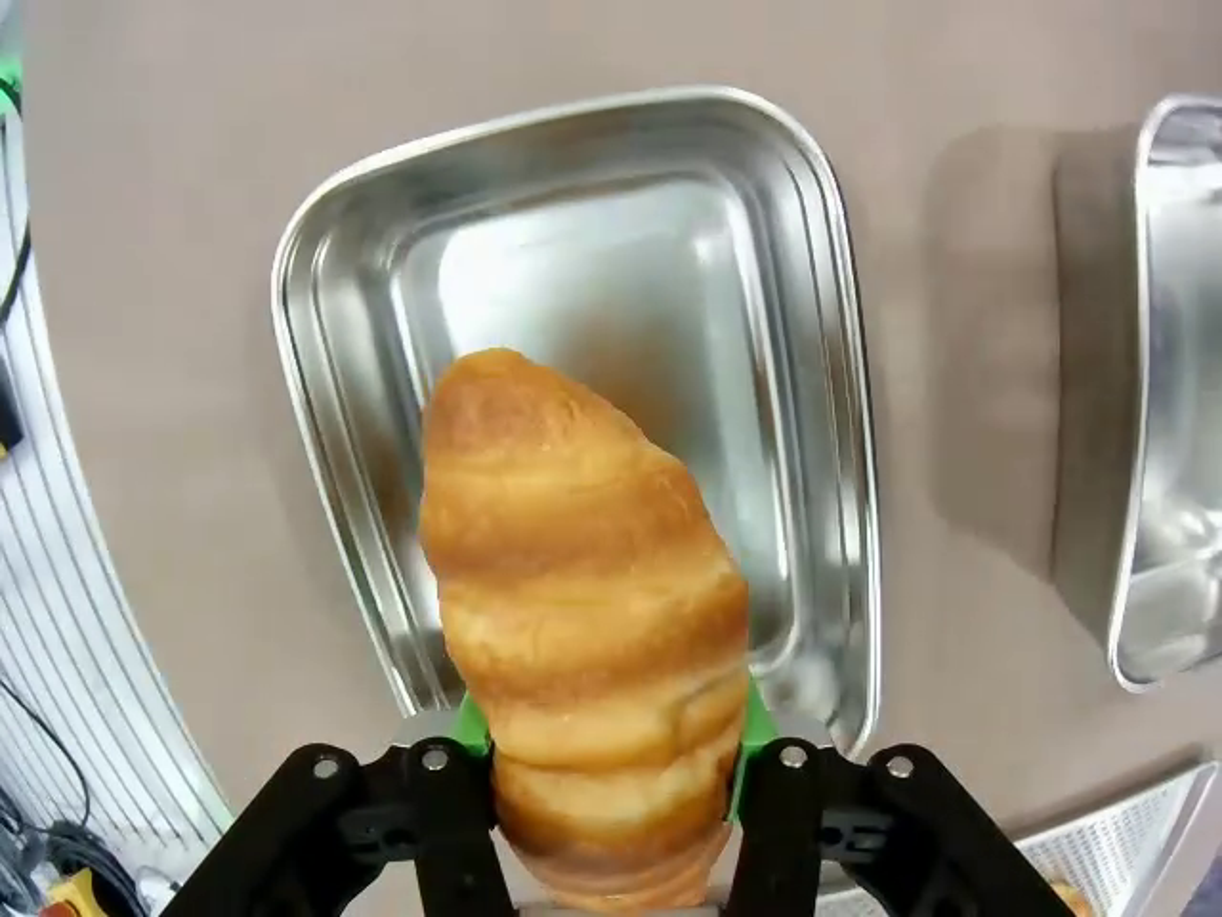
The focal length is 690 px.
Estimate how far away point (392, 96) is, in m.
0.176
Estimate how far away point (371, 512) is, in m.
0.169
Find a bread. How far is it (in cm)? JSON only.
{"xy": [592, 591], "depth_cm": 9.8}
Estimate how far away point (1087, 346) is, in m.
0.175
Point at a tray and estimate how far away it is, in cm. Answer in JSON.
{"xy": [652, 239], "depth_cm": 18.5}
